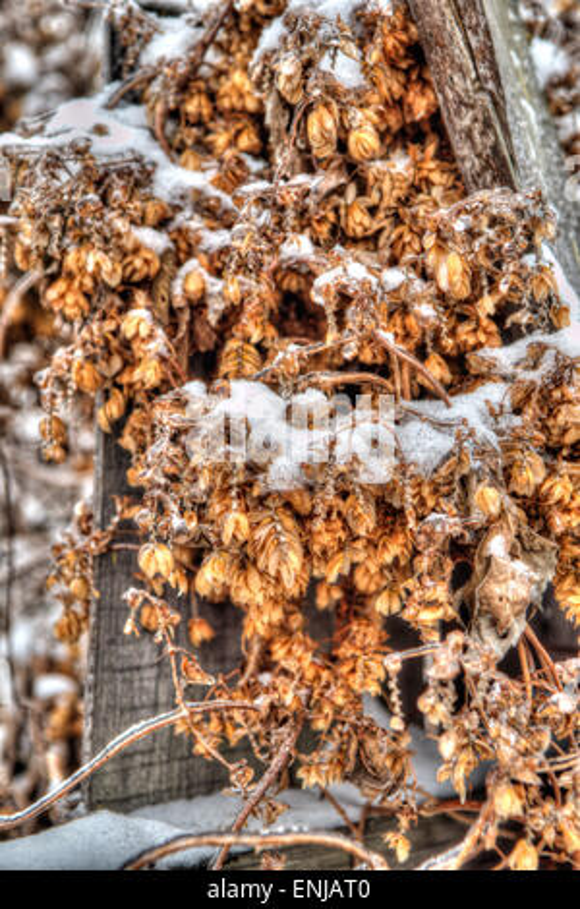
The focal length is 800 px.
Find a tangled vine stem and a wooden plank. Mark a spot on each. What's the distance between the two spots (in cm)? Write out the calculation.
Tangled vine stem: pixel (260, 844), depth ≈ 41.6 cm
Wooden plank: pixel (140, 675), depth ≈ 59.4 cm
Offset across the image ≈ 10.3 cm
Depth offset = 59.4 − 41.6 = 17.8 cm
Straight-line distance = √(offset across the image² + depth offset²) = √(10.3² + 17.8²) = 20.6 cm
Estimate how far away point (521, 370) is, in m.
0.509
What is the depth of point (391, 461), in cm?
47.8
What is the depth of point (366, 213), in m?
0.559
